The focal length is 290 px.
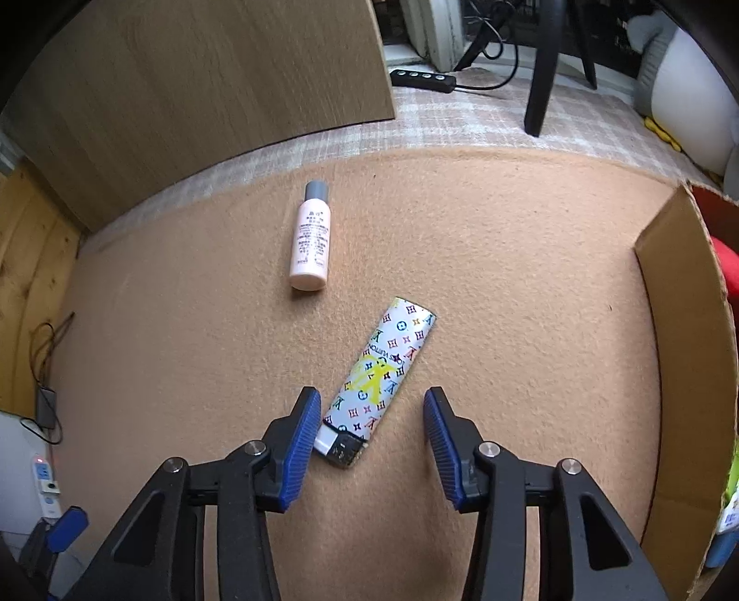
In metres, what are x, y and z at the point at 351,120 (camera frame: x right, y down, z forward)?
(-0.017, -0.169, 0.199)

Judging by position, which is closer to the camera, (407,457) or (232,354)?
(407,457)

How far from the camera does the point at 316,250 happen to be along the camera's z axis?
14.6 cm

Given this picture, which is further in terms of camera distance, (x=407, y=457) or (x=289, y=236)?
(x=289, y=236)

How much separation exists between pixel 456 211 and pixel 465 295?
0.053m

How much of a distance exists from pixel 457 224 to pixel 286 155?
163 mm

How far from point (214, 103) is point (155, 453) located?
0.299 metres

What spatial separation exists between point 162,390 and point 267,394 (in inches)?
3.97

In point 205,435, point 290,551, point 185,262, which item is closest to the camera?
point 290,551

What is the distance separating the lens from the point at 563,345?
0.383 ft

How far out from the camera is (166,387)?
0.165 metres

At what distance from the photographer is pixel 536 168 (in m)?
0.149

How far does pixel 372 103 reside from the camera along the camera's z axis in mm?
183

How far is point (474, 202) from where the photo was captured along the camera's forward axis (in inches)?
5.93

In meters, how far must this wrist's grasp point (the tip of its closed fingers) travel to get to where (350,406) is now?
0.013

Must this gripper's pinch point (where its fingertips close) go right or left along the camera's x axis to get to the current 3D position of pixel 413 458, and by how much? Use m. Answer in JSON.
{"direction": "right", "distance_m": 0.018}

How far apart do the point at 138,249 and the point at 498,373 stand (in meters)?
0.352

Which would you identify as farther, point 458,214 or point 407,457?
point 458,214

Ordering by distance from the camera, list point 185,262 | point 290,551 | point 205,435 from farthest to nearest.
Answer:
point 185,262, point 205,435, point 290,551

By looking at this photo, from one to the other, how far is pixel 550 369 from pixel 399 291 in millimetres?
85

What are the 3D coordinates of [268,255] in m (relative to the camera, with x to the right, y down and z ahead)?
(-0.067, -0.042, 0.173)

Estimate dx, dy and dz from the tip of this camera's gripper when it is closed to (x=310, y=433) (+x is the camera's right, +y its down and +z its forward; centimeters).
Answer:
(-2.4, 0.5, -3.0)

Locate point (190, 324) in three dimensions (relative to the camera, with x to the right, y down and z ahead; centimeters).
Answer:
(-12.9, 0.3, 17.4)

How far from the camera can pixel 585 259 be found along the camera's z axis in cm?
12.5

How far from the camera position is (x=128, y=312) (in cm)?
20.4

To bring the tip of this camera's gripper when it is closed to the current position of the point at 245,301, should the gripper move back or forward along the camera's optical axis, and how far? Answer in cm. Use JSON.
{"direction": "forward", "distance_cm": 3.7}

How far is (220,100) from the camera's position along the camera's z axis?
0.563ft
